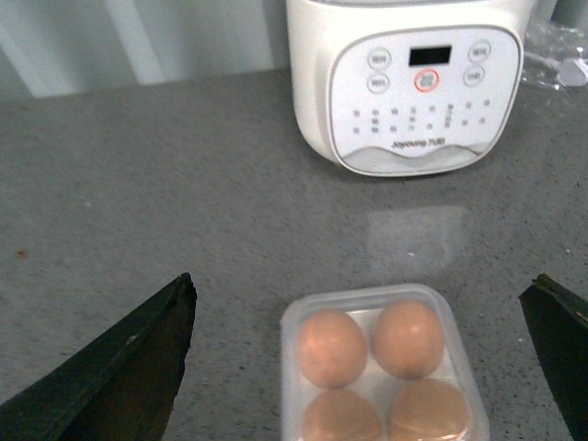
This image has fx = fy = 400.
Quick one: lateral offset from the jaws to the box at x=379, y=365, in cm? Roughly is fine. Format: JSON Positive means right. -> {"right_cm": 2}
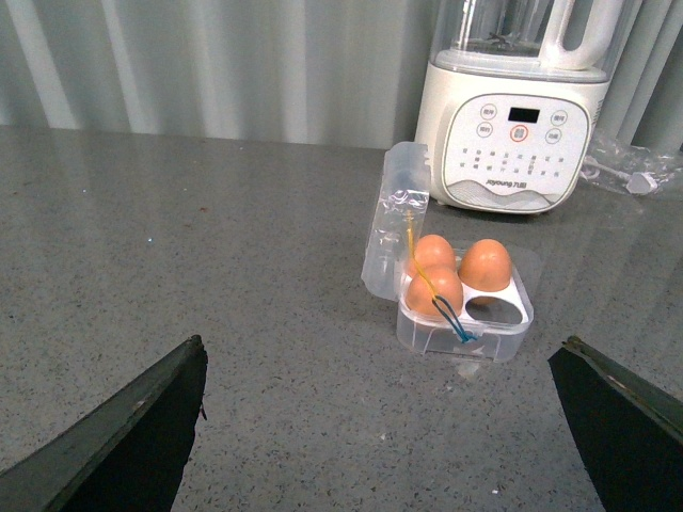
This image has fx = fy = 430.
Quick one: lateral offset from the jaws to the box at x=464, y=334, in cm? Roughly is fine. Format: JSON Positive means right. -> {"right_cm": 8}
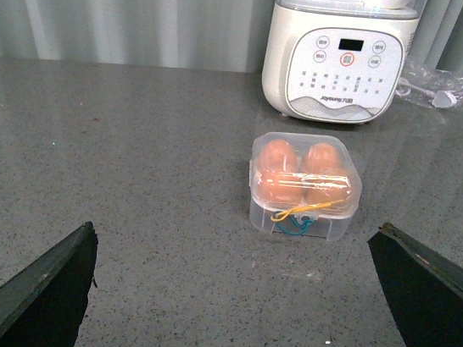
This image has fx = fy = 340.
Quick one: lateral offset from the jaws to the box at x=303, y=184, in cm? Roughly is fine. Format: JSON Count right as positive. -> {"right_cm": 8}
